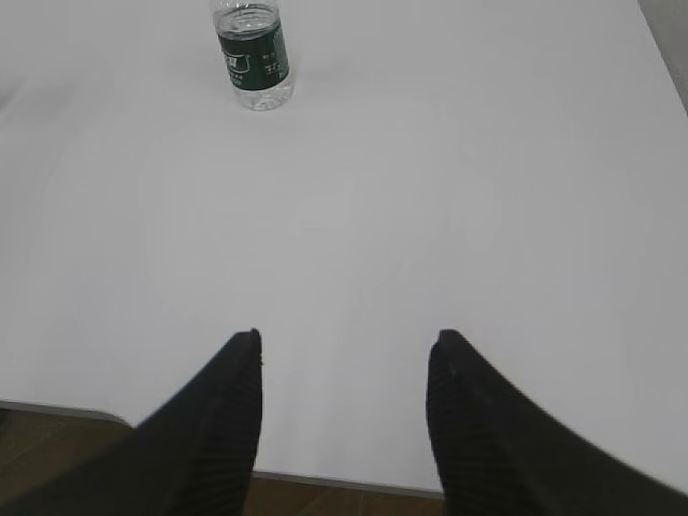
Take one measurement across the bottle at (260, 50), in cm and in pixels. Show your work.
Real size ≈ 5.6 cm
Opposite edges: (224, 58), (284, 46)
Size in the image = √((284 - 224)² + (58 - 46)²) = 61 px
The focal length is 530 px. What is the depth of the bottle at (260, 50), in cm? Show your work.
Distance = focal length × real size / size in the image = 530 × 5.6 / 61 = 48.7 cm
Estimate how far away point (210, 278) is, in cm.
39.8
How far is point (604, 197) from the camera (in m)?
0.435
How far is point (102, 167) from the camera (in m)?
0.479
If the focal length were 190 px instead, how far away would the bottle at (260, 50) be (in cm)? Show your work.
Distance = focal length × real size / size in the image = 190 × 5.6 / 61 = 17.4 cm
